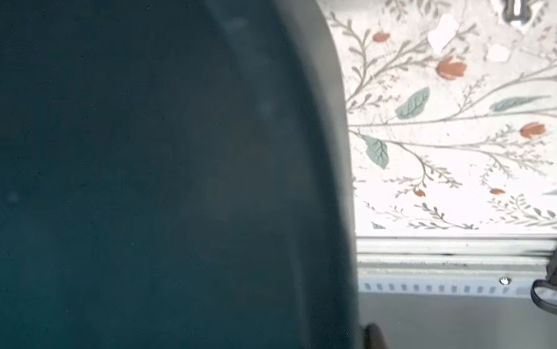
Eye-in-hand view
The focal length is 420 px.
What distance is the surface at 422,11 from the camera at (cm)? It's about 13.7 cm away.
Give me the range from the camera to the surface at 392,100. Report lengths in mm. The depth is 179 mm.
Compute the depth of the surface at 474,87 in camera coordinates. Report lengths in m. Roughly 0.163 m from the viewpoint.
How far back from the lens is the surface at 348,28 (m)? The surface at 348,28 sits about 0.151 m away.
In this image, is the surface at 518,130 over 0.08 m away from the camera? yes
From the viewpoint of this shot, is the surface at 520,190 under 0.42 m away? yes
